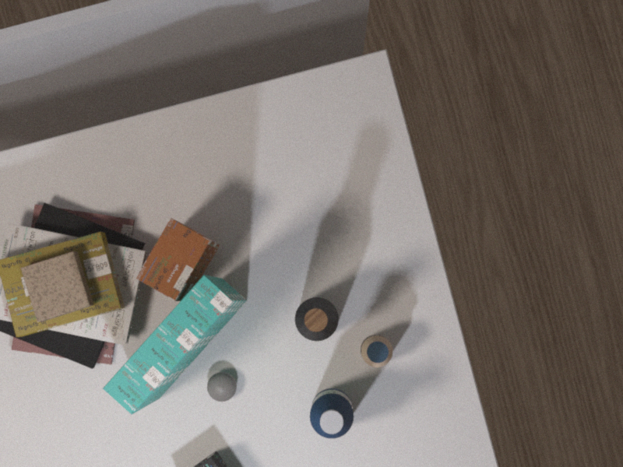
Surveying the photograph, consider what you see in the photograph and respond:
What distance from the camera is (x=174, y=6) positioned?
2.014 meters

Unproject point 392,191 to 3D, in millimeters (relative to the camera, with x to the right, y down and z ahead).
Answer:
(119, -61, 2117)

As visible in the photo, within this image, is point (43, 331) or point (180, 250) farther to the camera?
point (43, 331)

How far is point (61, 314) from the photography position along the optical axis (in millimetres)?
1996

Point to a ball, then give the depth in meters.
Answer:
(221, 387), 2.065 meters

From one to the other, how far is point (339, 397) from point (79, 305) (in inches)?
14.78

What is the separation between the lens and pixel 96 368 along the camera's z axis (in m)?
2.112

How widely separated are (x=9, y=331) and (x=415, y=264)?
1.947ft

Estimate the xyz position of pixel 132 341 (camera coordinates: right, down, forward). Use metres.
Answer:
(-0.261, 0.157, 2.113)

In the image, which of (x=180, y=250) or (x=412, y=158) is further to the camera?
(x=412, y=158)

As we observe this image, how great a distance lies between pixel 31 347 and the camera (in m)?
2.102

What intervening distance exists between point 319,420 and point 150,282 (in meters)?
0.293

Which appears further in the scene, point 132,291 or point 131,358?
point 132,291

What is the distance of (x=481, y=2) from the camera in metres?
2.978

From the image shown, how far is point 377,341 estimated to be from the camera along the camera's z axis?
2.016 metres

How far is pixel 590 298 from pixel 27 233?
4.336 feet

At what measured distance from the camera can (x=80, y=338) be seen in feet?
6.822

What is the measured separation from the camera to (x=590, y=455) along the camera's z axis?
2.933 meters

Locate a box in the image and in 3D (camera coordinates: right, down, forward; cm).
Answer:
(57, 286), at (-34.8, 7.3, 198.2)
